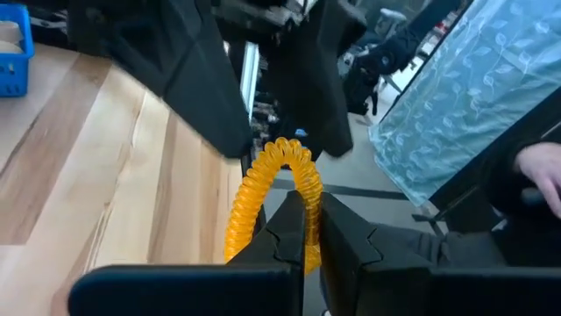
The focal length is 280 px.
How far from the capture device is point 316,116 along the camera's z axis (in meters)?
0.135

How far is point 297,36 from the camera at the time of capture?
0.483ft

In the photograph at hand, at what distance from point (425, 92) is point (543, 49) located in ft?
1.965

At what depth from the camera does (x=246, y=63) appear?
43.2 cm

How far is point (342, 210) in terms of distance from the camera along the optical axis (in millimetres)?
88

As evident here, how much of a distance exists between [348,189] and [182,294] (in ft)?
5.919

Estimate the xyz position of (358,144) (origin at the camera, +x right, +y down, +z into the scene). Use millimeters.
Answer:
(599, -123, 2225)

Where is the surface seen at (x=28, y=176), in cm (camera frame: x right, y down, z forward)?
(-23.2, 1.5, 25.7)

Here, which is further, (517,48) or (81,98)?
(517,48)

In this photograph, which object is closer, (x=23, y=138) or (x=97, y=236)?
(x=97, y=236)

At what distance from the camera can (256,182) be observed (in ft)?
0.338

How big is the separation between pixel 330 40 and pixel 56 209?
265mm

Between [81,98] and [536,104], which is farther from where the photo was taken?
[536,104]

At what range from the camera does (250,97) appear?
0.429m

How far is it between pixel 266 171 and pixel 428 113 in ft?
6.492

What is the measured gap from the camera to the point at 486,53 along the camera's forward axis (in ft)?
4.933

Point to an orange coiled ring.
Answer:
(273, 190)

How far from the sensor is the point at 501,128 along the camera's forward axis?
149.9 centimetres
